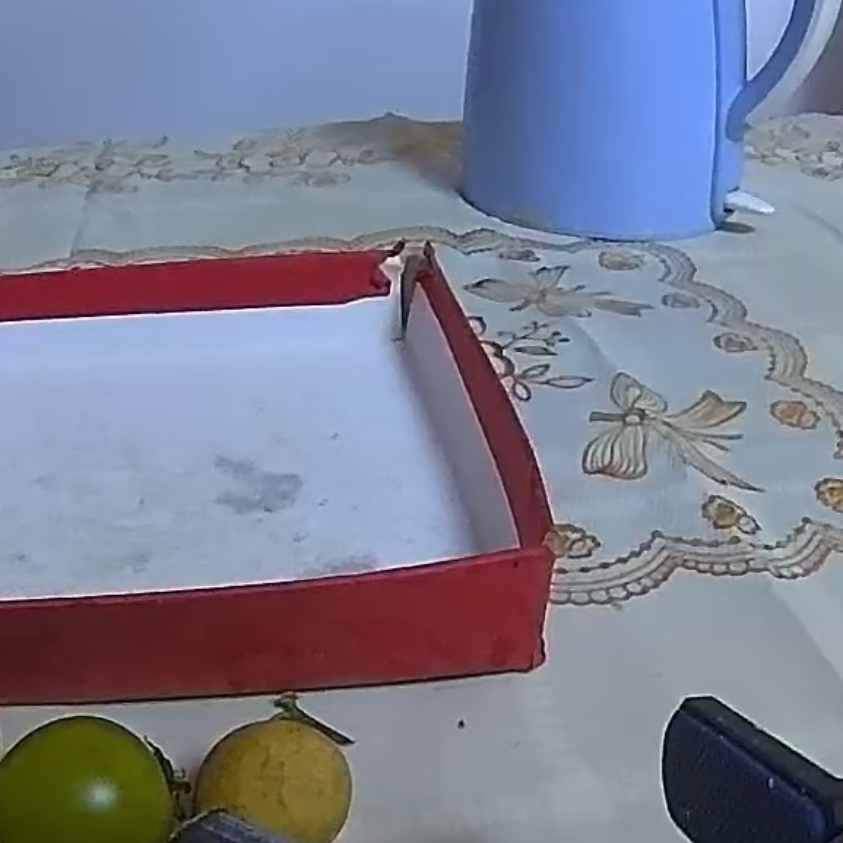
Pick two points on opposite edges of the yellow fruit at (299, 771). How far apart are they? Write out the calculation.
Physical size ≈ 2.8 cm
Endpoints: (211, 747), (353, 787)
Size in the image = √((353 − 211)² + (787 − 747)²) = 148 px
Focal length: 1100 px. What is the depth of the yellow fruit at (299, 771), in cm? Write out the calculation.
Depth = focal length × physical size ÷ size in the image = 1100 × 2.8 ÷ 148 = 20.8 cm
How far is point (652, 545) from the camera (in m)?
0.30
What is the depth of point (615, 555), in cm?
29.3
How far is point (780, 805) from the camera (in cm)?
9.6
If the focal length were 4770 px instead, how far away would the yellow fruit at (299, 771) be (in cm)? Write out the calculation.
Depth = focal length × physical size ÷ size in the image = 4770 × 2.8 ÷ 148 = 90.2 cm
